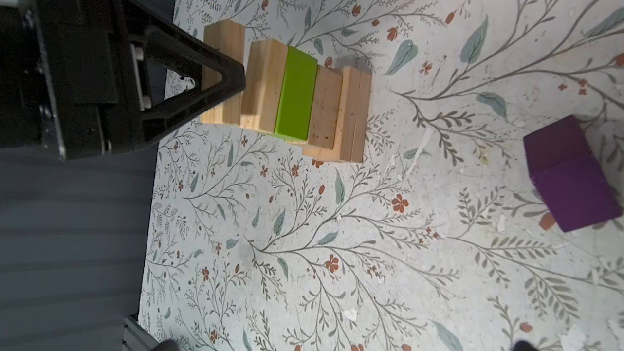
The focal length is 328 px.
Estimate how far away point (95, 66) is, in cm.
13.2
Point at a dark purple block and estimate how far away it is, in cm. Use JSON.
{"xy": [570, 175], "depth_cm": 16.6}
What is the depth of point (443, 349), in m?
0.225
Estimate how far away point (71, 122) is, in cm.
12.4
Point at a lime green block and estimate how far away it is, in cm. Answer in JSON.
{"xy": [296, 94], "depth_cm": 24.3}
